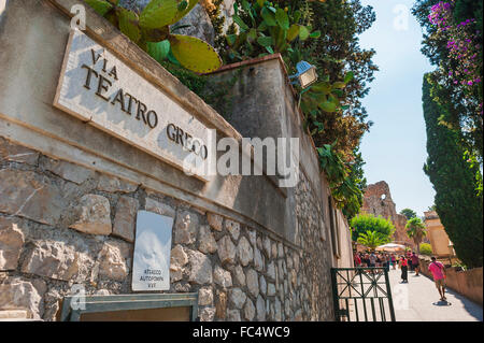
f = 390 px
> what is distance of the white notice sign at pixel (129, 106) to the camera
165.2 cm
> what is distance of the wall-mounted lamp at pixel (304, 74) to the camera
410.8 cm
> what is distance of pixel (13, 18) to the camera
134.4 cm
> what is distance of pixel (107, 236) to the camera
154.1 cm
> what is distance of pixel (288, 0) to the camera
560.9 cm
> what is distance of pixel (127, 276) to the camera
159.0 cm
